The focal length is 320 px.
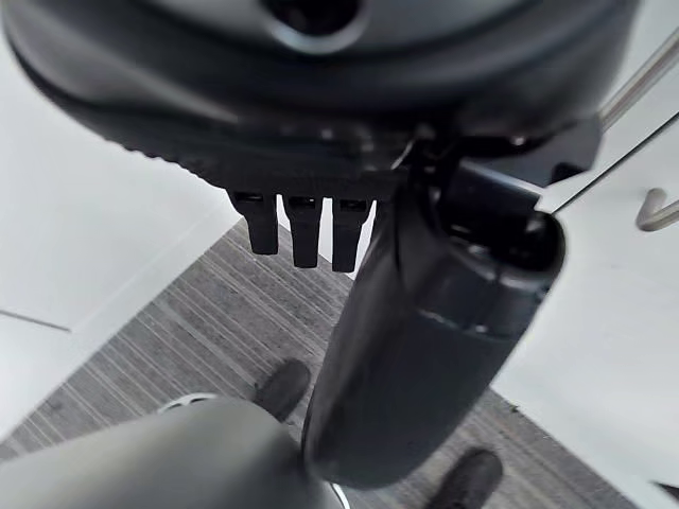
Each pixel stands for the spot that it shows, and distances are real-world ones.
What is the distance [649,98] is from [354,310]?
16.9 cm

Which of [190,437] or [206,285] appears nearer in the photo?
[190,437]

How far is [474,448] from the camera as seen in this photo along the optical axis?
0.604 m

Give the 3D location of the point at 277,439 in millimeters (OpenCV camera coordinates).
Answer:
(-25, 55, 103)

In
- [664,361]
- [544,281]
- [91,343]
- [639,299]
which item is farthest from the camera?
[91,343]

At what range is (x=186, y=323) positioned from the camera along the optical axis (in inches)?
25.51

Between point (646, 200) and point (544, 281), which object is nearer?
point (544, 281)

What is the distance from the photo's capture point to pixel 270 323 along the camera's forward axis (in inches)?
26.02

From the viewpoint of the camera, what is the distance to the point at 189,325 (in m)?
0.648

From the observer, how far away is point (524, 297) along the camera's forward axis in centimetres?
5.0

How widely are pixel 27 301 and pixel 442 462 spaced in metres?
0.707

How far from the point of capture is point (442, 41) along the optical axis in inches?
1.72

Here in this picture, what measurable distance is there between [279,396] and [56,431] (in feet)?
1.317

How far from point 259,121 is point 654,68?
0.165 m

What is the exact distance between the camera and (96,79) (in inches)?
1.90

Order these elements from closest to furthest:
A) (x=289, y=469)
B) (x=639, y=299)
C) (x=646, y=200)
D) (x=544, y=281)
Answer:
(x=544, y=281) < (x=289, y=469) < (x=646, y=200) < (x=639, y=299)

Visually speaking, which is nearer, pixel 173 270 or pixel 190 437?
pixel 190 437

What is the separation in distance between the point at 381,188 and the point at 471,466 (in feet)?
2.190

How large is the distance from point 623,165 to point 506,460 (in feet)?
1.998

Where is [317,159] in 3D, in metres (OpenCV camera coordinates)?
(-0.007, -0.020, 0.060)

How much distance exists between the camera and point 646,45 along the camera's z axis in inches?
4.79

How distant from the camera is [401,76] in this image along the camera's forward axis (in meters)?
0.048

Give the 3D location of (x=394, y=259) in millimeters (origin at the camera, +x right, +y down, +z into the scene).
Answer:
(7, -1, 56)
